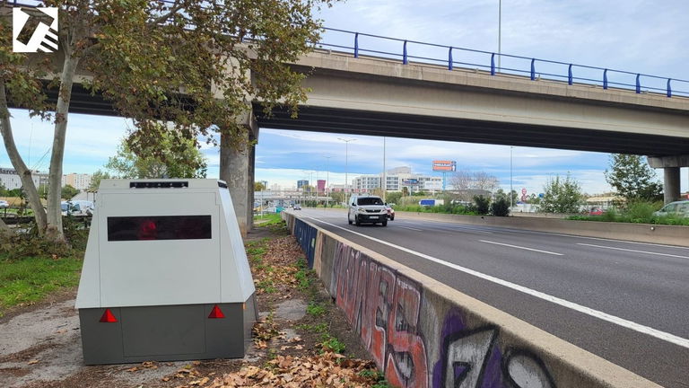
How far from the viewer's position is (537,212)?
63312 millimetres

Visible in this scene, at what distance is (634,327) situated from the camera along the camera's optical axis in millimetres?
5715

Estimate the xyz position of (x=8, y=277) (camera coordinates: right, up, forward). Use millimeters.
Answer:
(-7218, -1783, 10344)

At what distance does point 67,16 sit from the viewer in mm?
11953

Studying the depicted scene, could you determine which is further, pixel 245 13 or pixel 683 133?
pixel 683 133

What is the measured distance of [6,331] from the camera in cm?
676

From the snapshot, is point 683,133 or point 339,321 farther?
point 683,133

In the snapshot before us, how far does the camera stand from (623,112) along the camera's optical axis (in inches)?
1051

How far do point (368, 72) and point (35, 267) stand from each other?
1521cm

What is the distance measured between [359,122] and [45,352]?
22.7 m

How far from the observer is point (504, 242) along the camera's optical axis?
56.1 feet

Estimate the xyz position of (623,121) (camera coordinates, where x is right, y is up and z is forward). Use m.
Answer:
(15.49, 4.00, 26.69)

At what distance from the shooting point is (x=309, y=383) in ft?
14.7

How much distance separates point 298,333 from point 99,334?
7.87ft

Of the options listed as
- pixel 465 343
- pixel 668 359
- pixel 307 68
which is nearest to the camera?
pixel 465 343

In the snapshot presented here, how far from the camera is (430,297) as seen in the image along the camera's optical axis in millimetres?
3572

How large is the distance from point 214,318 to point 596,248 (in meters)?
14.3

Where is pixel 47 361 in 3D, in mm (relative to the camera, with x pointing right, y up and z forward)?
(-3327, -1872, 5387)

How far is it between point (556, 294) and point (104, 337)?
6458 mm

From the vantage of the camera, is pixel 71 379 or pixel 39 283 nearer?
pixel 71 379

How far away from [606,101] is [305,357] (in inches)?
1005

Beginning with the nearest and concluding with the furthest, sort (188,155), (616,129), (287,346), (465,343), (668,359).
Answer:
(465,343) → (668,359) → (287,346) → (188,155) → (616,129)

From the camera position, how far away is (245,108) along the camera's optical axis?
47.7 ft
